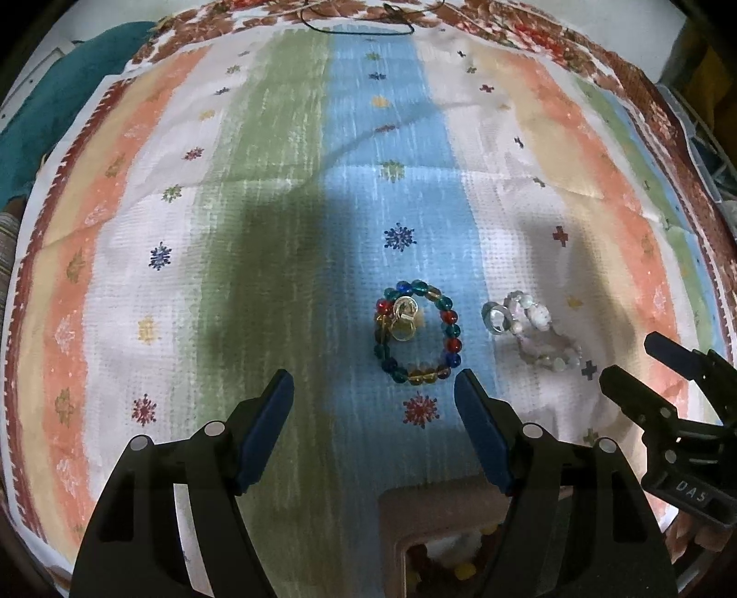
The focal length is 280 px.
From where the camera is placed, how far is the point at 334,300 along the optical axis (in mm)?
177

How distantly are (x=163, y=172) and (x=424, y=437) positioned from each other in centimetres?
31.5

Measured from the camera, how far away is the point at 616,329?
0.610 feet

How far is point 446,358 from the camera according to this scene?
0.172 meters

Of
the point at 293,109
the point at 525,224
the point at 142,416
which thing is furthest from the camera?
the point at 293,109

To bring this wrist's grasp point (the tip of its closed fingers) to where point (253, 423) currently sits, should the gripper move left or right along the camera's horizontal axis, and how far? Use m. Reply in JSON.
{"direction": "left", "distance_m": 0.038}

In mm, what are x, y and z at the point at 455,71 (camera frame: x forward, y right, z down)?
(274, 111, -314)

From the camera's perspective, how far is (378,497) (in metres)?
0.141

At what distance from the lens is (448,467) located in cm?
15.2

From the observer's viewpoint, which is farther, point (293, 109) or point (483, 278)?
point (293, 109)

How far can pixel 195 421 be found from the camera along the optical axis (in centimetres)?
14.1

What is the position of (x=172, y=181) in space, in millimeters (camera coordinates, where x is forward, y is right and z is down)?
(192, -183, -111)

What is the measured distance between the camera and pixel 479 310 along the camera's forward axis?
0.183 meters

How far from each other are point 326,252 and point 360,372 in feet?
0.269

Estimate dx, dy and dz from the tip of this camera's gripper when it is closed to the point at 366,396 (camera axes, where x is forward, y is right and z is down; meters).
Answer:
(0.030, -0.004, 0.020)

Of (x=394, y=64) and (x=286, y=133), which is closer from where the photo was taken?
(x=286, y=133)

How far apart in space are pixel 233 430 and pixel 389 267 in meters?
0.141

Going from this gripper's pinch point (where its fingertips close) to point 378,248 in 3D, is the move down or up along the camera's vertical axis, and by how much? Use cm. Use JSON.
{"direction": "up", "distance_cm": 7.2}

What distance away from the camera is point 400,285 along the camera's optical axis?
18.4 cm

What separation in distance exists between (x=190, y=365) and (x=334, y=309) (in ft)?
0.338

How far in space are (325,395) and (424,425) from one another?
0.206 feet

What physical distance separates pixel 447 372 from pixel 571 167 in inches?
10.91

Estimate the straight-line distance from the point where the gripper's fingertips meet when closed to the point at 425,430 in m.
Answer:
0.060

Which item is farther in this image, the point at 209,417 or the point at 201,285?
the point at 201,285

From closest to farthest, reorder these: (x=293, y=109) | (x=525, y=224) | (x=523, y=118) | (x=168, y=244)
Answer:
(x=168, y=244) < (x=525, y=224) < (x=293, y=109) < (x=523, y=118)

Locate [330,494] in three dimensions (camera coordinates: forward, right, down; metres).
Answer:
(0.138, -0.025, 0.112)

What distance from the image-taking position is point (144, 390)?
14.1 centimetres
